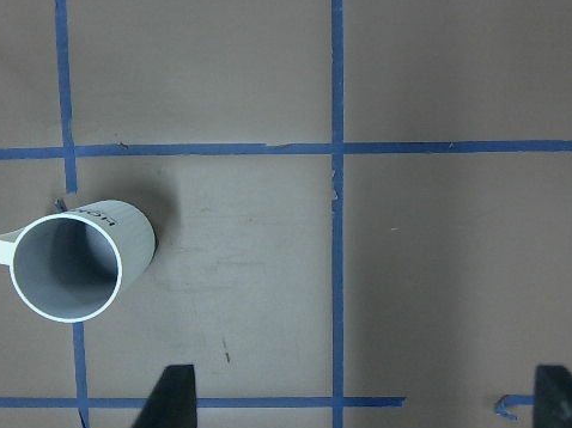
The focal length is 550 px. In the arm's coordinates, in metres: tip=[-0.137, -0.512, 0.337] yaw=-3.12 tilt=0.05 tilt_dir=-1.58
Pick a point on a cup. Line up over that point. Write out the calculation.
Cup: at (71, 261)
Where the gripper would land: (334, 220)
Offset right in the image ~ -0.236 m
Offset up in the image ~ -0.029 m
Image right, in the arm's axes = (cos(yaw), sin(yaw)) = (cos(-3.12), sin(-3.12)) = (-1.000, -0.022)
Image up, in the arm's axes = (-sin(yaw), cos(yaw)) = (0.022, -1.000)
Move = offset right * image right + offset up * image up = -0.236 * (-1.000, -0.022) + (-0.029) * (0.022, -1.000) = (0.235, 0.034) m
Goal = tip + move = (-0.137, -0.512) + (0.235, 0.034) = (0.098, -0.478) m
Length of the move = sqrt(0.235**2 + 0.034**2) = 0.237 m
Already lined up (within 0.02 m)? 0.237 >= 0.02, so no
